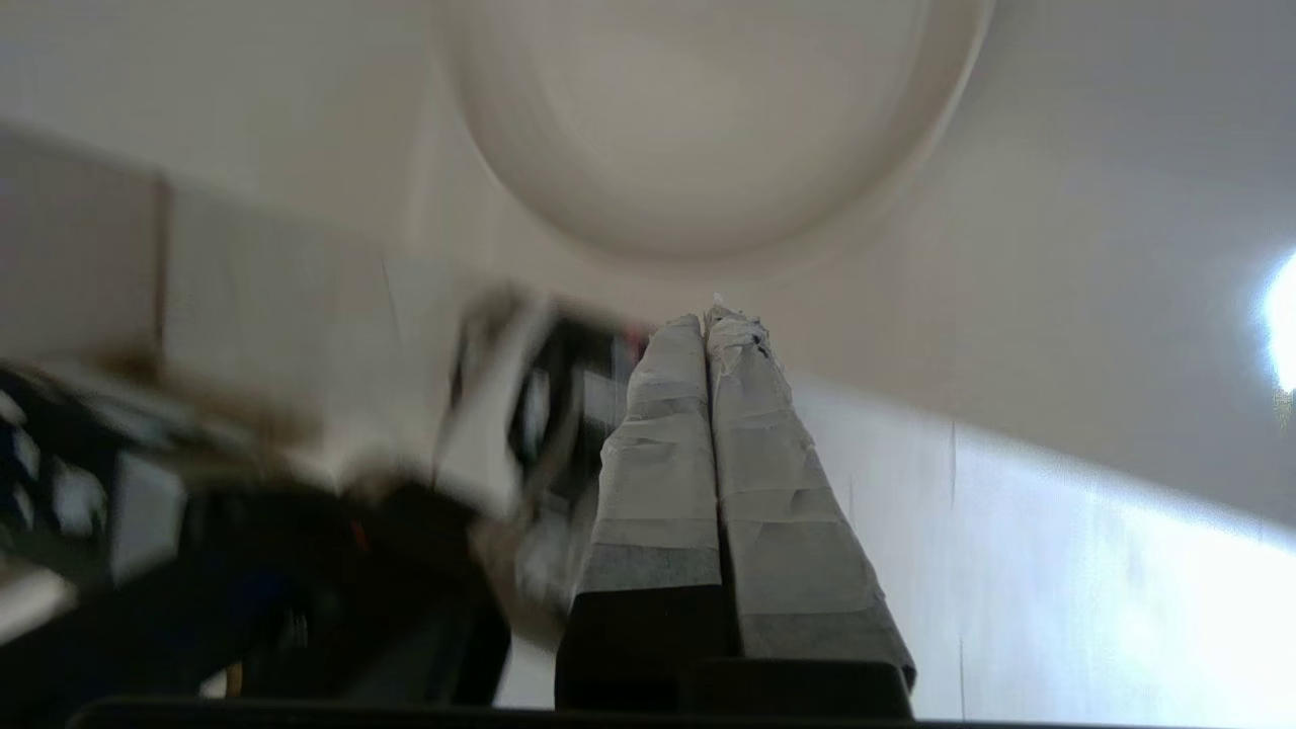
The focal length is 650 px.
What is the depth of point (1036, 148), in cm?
22.6
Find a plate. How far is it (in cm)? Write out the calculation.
Pixel: (700, 122)
Opposite edges: (471, 131), (934, 131)
Size in pixels = 934 - 471 = 463 px
Physical size ≈ 18.5 cm
Distance from the camera = focal length × physical size / size in pixels = 650 × 18.5 / 463 = 26.0 cm
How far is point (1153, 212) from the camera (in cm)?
22.1
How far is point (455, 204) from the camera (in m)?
0.292
